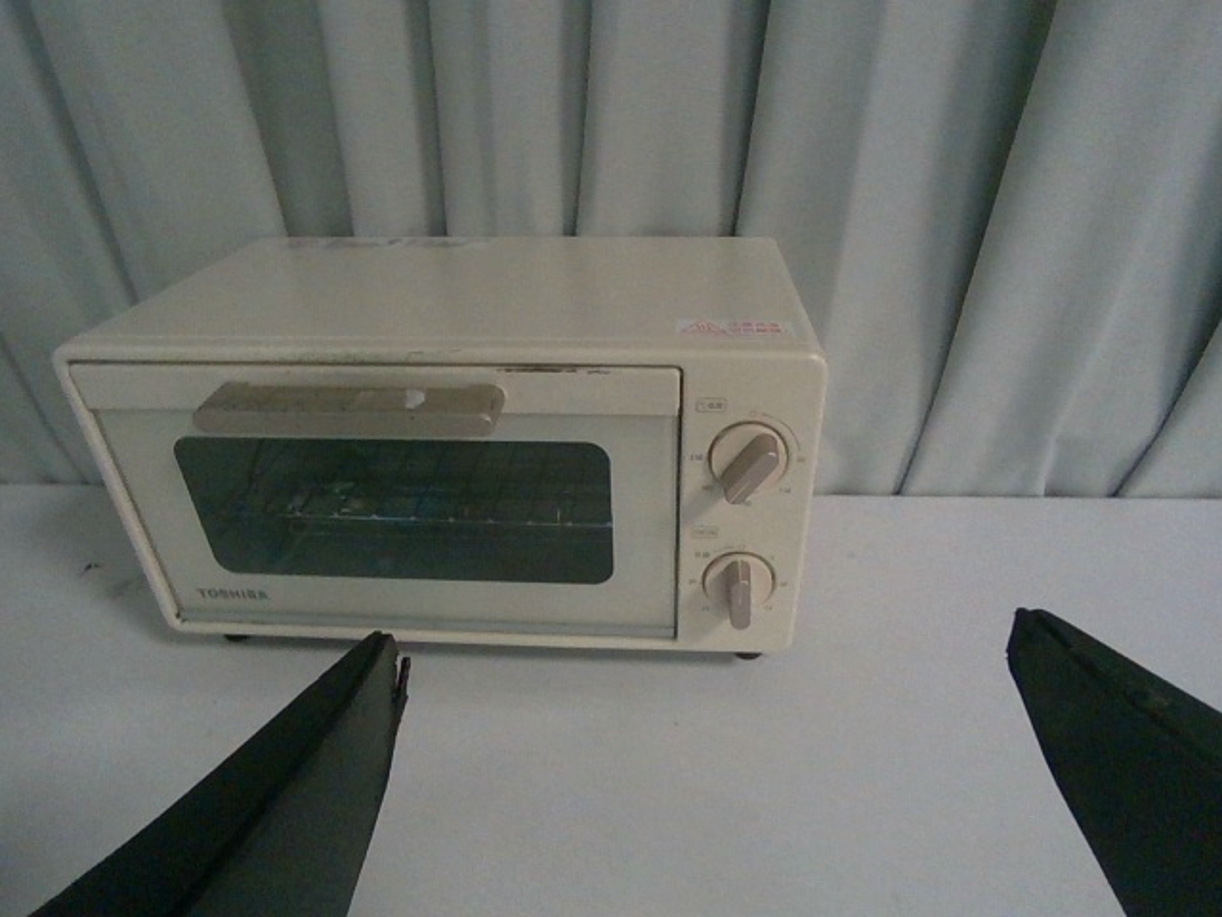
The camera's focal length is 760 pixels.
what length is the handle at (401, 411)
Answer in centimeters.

13.7 centimeters

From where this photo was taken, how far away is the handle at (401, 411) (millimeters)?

326 millimeters

